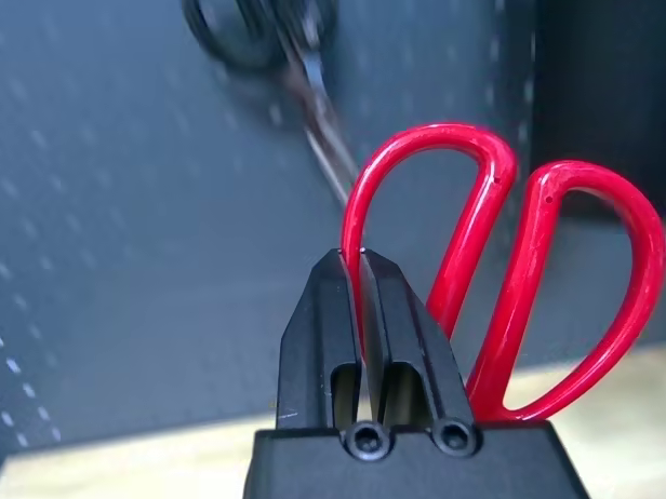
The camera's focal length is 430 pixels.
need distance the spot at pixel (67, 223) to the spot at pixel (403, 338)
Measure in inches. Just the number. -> 8.3
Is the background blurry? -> Yes, it's blurry
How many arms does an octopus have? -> An octopus has eight arms.
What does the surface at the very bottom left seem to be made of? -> Light-coloured wood
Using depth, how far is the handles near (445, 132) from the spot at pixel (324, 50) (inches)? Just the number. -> 4.4
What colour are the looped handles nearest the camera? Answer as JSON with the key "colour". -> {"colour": "red"}
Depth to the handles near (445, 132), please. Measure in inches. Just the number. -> 4.6
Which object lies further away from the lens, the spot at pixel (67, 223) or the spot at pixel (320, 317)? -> spot at pixel (67, 223)
